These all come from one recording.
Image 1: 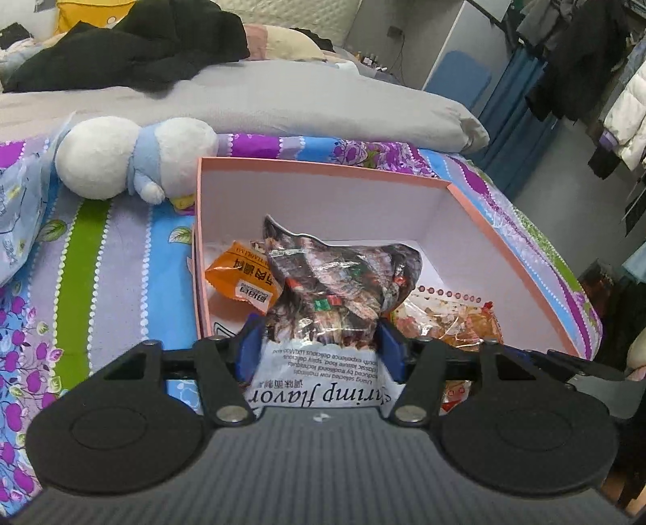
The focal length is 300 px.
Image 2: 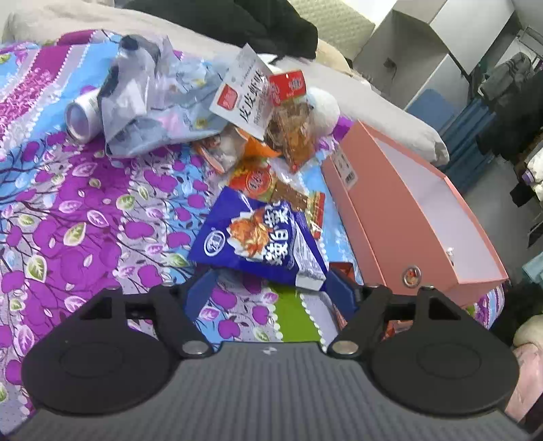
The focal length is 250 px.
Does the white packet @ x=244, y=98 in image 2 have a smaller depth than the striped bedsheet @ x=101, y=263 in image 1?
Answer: nope
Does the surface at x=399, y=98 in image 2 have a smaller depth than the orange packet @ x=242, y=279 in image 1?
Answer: nope
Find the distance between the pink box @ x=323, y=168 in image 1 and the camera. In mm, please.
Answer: 306
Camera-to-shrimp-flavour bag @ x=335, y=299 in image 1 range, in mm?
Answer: 143
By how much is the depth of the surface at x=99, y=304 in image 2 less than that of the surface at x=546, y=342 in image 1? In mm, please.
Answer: 185
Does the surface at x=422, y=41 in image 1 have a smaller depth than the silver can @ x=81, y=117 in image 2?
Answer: nope
